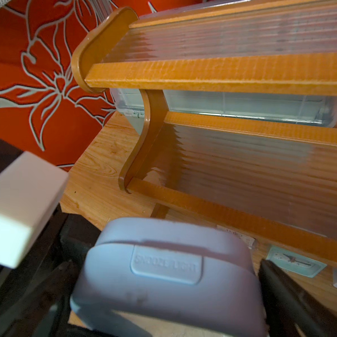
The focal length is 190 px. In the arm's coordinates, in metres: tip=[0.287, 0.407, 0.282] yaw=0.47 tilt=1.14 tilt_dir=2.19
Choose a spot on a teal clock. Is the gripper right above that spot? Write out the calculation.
Teal clock: pixel (293, 261)
Spot straight below the gripper: (167, 271)
Error right in the image ≈ 0.113 m
Error up in the image ≈ 0.044 m
Image right, in the arm's axes = (cos(yaw), sin(yaw)) = (cos(0.47), sin(0.47)) = (0.892, 0.453)
Image up, in the arm's axes = (-sin(yaw), cos(yaw)) = (-0.453, 0.892)
Move = error right * image right + error up * image up = 0.113 * (0.892, 0.453) + 0.044 * (-0.453, 0.892) = (0.081, 0.090) m
Target = tip + move = (0.287, 0.407) + (0.081, 0.090) = (0.368, 0.497) m
Distance to move = sqrt(0.081^2 + 0.090^2) = 0.121 m
Lined up (within 0.02 m)? 0.121 >= 0.02, so no
